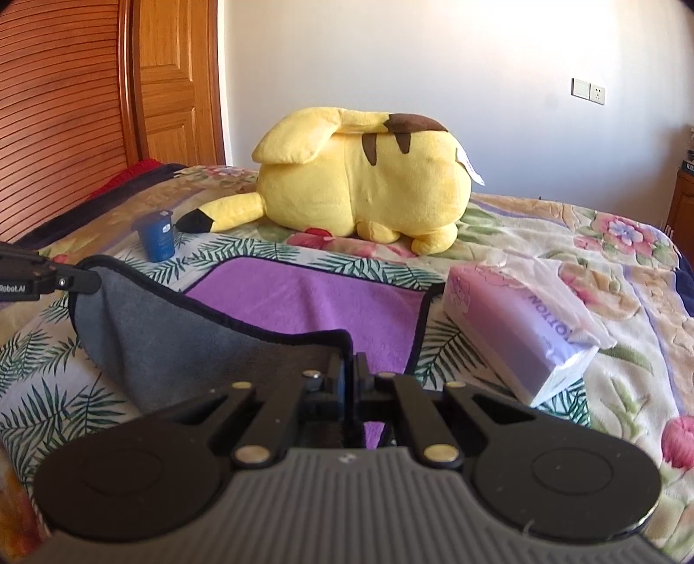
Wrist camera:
Query: Need to know if pixel (x=414, y=407) is further from the camera than pixel (x=431, y=371). Answer yes or no.
Result: no
Query: Depth of pixel (x=419, y=88) from the viewer?
Result: 1.223 m
Query: Give a pixel on the grey underside, and its distance along the optical axis in metres. Don't guess: give "skip" if it isn't shown.
Result: (x=173, y=339), 0.181 m
Query: How far is pixel (x=314, y=157) away from the purple tissue pack at (x=520, y=334)? Don't guess: give "skip" if it isn't shown.
Result: 0.404 m
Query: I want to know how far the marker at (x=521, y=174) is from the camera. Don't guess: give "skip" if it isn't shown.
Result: skip
